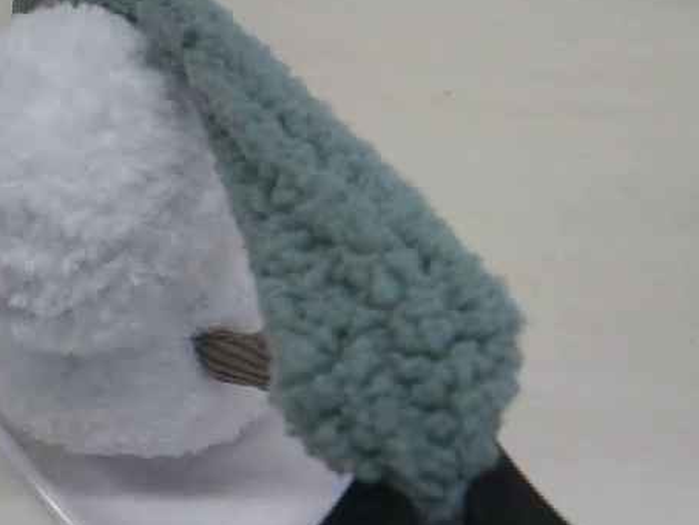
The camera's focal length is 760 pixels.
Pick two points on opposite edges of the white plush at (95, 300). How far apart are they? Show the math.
True size ~ 15.3 cm
Endpoints: (4, 27), (147, 455)
Apparent size = sqrt((147 - 4)**2 + (455 - 27)**2) = 451 px
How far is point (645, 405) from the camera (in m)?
0.388
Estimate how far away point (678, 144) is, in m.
0.484
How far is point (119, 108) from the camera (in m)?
0.213
